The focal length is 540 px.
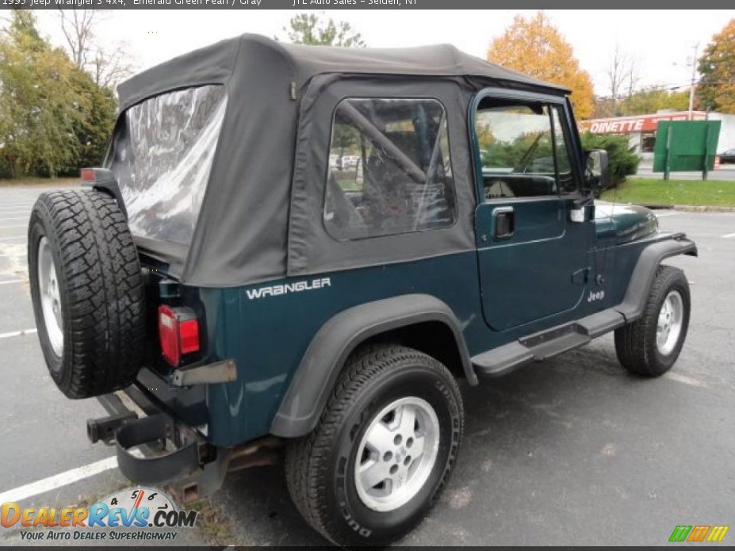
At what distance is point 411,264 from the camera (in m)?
2.53

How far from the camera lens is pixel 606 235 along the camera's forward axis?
12.2ft

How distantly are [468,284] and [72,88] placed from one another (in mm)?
35732

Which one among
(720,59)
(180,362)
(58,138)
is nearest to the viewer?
(180,362)

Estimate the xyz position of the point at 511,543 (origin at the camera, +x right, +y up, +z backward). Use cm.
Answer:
(67, -125, -252)

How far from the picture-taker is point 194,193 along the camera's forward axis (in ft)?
7.48

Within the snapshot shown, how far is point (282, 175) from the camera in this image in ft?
7.15

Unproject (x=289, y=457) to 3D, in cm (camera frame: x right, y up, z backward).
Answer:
(-33, -77, -230)

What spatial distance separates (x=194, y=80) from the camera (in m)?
2.40

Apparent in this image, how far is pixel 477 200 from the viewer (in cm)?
281

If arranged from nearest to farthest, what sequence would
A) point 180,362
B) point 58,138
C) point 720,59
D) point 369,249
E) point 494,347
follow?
point 180,362 → point 369,249 → point 494,347 → point 58,138 → point 720,59

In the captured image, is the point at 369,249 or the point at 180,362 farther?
the point at 369,249

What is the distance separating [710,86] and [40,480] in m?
56.3

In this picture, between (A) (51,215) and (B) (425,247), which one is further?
(B) (425,247)

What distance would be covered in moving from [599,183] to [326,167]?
2.10m

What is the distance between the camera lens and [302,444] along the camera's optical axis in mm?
2237

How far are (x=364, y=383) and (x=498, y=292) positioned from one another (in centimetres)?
104

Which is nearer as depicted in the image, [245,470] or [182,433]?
[182,433]

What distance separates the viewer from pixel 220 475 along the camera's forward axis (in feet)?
7.13

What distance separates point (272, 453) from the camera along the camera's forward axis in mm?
2411

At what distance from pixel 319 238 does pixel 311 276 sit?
0.54 feet

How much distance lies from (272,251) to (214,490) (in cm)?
99

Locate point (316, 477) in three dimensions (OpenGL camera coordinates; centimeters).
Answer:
(-20, -81, -218)
